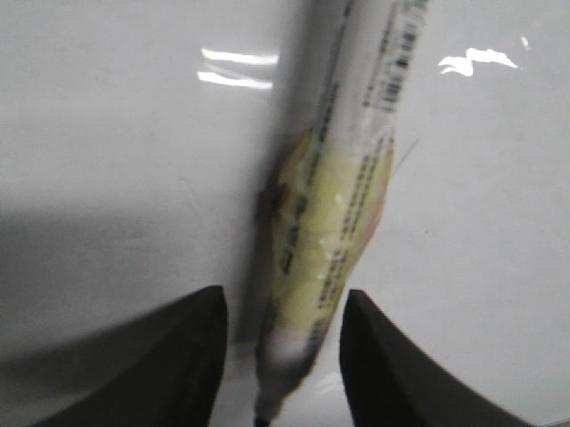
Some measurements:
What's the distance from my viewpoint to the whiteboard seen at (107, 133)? The whiteboard seen at (107, 133) has a depth from the camera of 9.5 cm.
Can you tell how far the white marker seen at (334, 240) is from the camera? The camera sees the white marker seen at (334, 240) at a depth of 8.9 cm.
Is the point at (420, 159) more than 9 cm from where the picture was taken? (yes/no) Yes
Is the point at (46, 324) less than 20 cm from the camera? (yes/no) Yes
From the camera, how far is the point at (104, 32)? The depth of the point at (104, 32) is 8.7 cm.
